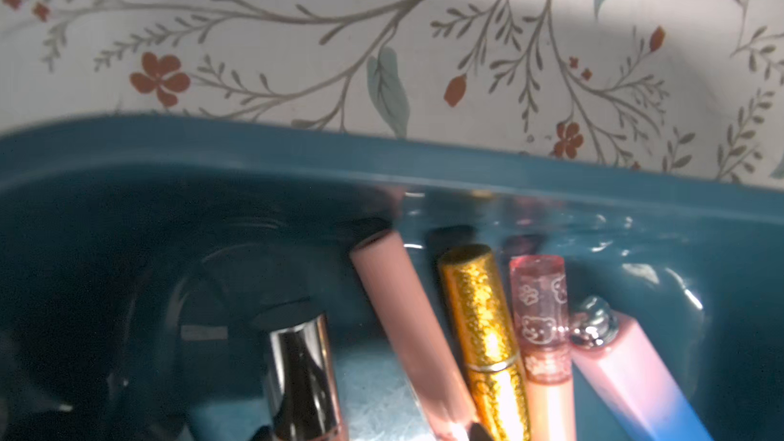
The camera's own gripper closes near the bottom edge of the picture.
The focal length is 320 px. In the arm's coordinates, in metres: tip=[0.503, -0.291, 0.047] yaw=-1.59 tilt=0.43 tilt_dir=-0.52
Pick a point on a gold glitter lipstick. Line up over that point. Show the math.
Gold glitter lipstick: pixel (471, 282)
Where the gripper would land: (356, 406)
Error right in the picture: about 0.031 m
Error up in the picture: about 0.044 m
Picture right, in the arm's axes = (cos(yaw), sin(yaw)) = (cos(-1.59), sin(-1.59)) = (-0.019, -1.000)
Picture up, in the arm's axes = (-sin(yaw), cos(yaw)) = (1.000, -0.019)
Move = error right * picture right + error up * picture up = 0.031 * (-0.019, -1.000) + 0.044 * (1.000, -0.019) = (0.043, -0.032) m
Target = tip + move = (0.503, -0.291) + (0.043, -0.032) = (0.546, -0.323) m
Length of the move = sqrt(0.043^2 + (-0.032)^2) = 0.054 m
Lined up to begin with (within 0.02 m)? 0.054 >= 0.02, so no
